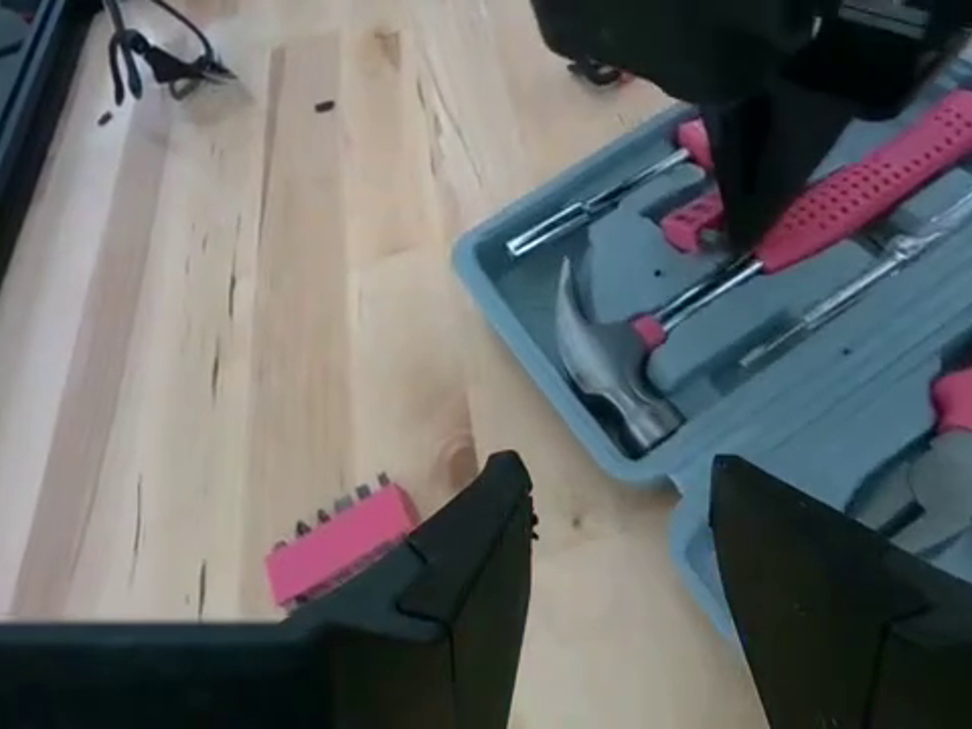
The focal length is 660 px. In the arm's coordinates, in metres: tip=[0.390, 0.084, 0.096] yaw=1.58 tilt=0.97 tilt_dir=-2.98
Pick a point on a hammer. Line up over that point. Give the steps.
Hammer: at (618, 365)
Going straight down, the gripper lands at: (684, 625)
Offset right in the image: about -0.011 m
Offset up in the image: about 0.075 m
Image right, in the arm's axes = (cos(yaw), sin(yaw)) = (cos(1.58), sin(1.58)) = (-0.009, 1.000)
Image up, in the arm's axes = (-sin(yaw), cos(yaw)) = (-1.000, -0.009)
Move = offset right * image right + offset up * image up = -0.011 * (-0.009, 1.000) + 0.075 * (-1.000, -0.009) = (-0.075, -0.012) m
Target = tip + move = (0.390, 0.084) + (-0.075, -0.012) = (0.315, 0.072) m
Distance to move = sqrt((-0.075)^2 + (-0.012)^2) = 0.076 m
Lined up before the move (within 0.02 m)? 0.076 >= 0.02, so no
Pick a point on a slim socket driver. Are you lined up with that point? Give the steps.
Slim socket driver: at (580, 213)
Going straight down, the gripper lands at: (684, 625)
Offset right in the image: about -0.023 m
Offset up in the image: about 0.143 m
Image right, in the arm's axes = (cos(yaw), sin(yaw)) = (cos(1.58), sin(1.58)) = (-0.009, 1.000)
Image up, in the arm's axes = (-sin(yaw), cos(yaw)) = (-1.000, -0.009)
Move = offset right * image right + offset up * image up = -0.023 * (-0.009, 1.000) + 0.143 * (-1.000, -0.009) = (-0.143, -0.024) m
Target = tip + move = (0.390, 0.084) + (-0.143, -0.024) = (0.247, 0.060) m
Distance to move = sqrt((-0.143)^2 + (-0.024)^2) = 0.145 m
Lined up (within 0.02 m)? 0.145 >= 0.02, so no
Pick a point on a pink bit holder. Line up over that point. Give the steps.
Pink bit holder: at (337, 537)
Going straight down, the gripper lands at: (684, 625)
Offset right in the image: about -0.108 m
Offset up in the image: about 0.030 m
Image right, in the arm's axes = (cos(yaw), sin(yaw)) = (cos(1.58), sin(1.58)) = (-0.009, 1.000)
Image up, in the arm's axes = (-sin(yaw), cos(yaw)) = (-1.000, -0.009)
Move = offset right * image right + offset up * image up = -0.108 * (-0.009, 1.000) + 0.030 * (-1.000, -0.009) = (-0.029, -0.108) m
Target = tip + move = (0.390, 0.084) + (-0.029, -0.108) = (0.361, -0.024) m
Distance to move = sqrt((-0.029)^2 + (-0.108)^2) = 0.112 m
Lined up before the move (within 0.02 m)? 0.112 >= 0.02, so no
